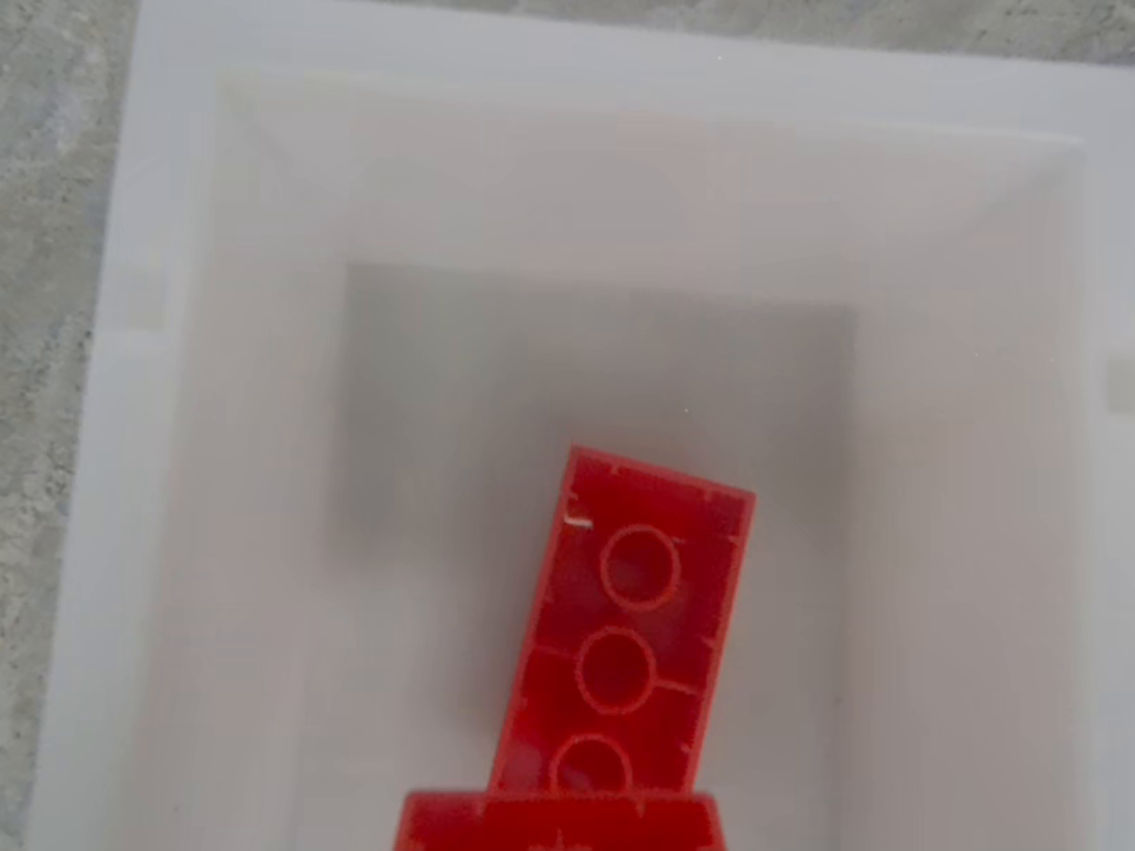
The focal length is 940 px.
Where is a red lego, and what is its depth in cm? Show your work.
Position in the image: (651, 533)
Opposite edges: (530, 617), (717, 662)
Apparent size = √((717 − 530)² + (662 − 617)²) = 192 px
Actual size ≈ 3.1 cm
Depth = focal length × actual size ÷ apparent size = 940 × 3.1 ÷ 192 = 15.2 cm
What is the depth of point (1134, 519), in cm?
10.3
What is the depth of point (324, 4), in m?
0.109
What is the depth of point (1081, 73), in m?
0.109
